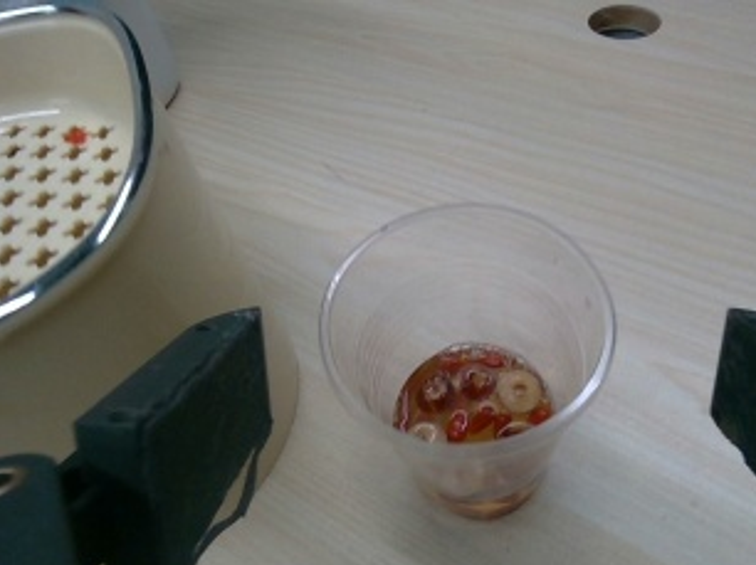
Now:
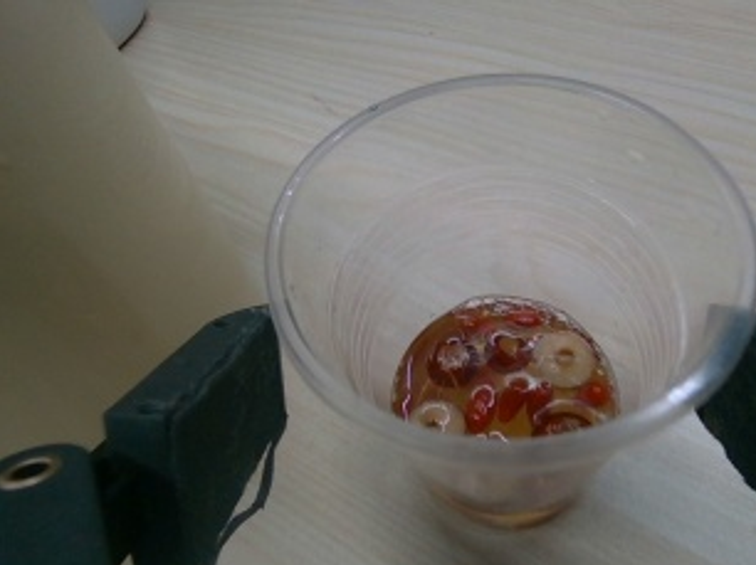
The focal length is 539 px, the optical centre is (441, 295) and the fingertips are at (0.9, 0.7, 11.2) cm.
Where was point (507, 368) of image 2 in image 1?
[477, 398]
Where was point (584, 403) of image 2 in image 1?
[533, 423]
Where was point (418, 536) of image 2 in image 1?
[413, 525]
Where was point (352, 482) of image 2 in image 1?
[361, 484]
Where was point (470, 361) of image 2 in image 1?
[447, 394]
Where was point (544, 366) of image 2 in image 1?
[505, 397]
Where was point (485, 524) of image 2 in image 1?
[463, 515]
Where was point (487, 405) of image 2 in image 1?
[463, 425]
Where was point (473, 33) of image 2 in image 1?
[460, 110]
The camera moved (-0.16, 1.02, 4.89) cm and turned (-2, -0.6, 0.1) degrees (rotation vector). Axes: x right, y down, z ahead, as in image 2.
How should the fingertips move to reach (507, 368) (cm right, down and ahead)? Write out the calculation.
Match in image 1: (477, 398)
Lens distortion: small
With the camera's turn undone = (477, 398) rotated by (2, 0.6, -0.1) degrees = (483, 379)
Disparity in x = 483 − 507 = -24 px
Pixels from centre = 483 − 441 = 42 px
Depth = (focal length × move right − pixels from centre × move ahead) / disparity = (539 × (-0.16) − 42 × 4.89) / (-24) = (-86.24 − 205.38) / (-24) = -291.62 / (-24) = 12.2 cm
Right of the camera = (x − centre x) × depth / focal length = (507 − 441) × 12.2 / 539 = 1.5 cm
Down from the camera = (y − centre y) × depth / focal length = (368 − 295) × 12.2 / 539 = 1.7 cm
From the fingertips = (right, down, depth) − fingertips = (1.5, 1.7, 12.2) − (0.9, 0.7, 11.2) = (0.6, 1.0, 1.0) cm
Between the fingers? maybe
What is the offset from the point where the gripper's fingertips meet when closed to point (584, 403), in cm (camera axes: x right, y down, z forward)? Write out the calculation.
Match in image 1: (533, 423)
Lens distortion: small
With the camera's turn undone = (533, 423) rotated by (2, 0.6, -0.1) degrees = (538, 403)
Disparity in x = 538 − 584 = -46 px
Pixels from centre = 538 − 441 = 97 px
Depth = (focal length × move right − pixels from centre × move ahead) / disparity = (539 × (-0.16) − 97 × 4.89) / (-46) = (-86.24 − 474.33) / (-46) = -560.57 / (-46) = 12.2 cm
Right of the camera = (x − centre x) × depth / focal length = (584 − 441) × 12.2 / 539 = 3.2 cm
Down from the camera = (y − centre y) × depth / focal length = (403 − 295) × 12.2 / 539 = 2.4 cm
From the fingertips = (right, down, depth) − fingertips = (3.2, 2.4, 12.2) − (0.9, 0.7, 11.2) = (2.3, 1.7, 1.0) cm
Between the fingers? no
